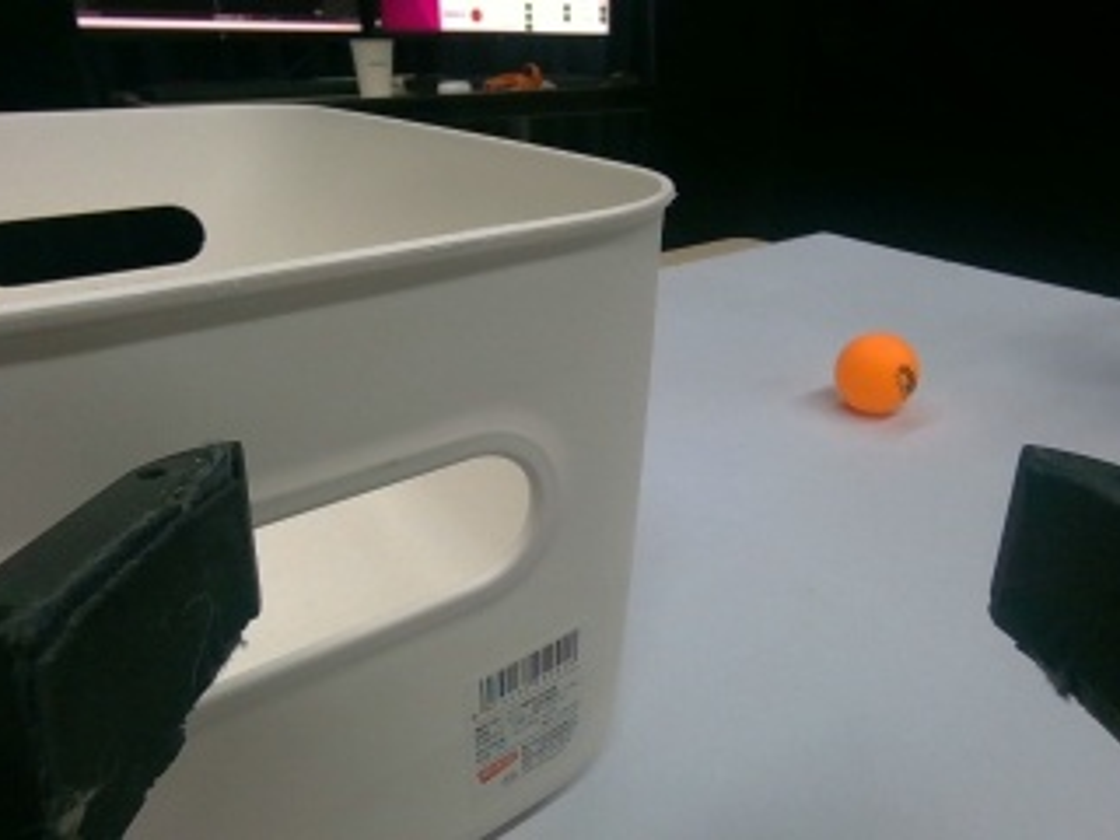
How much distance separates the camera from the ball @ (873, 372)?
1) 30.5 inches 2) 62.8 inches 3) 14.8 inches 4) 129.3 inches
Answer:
3
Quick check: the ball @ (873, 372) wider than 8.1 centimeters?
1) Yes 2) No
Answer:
2
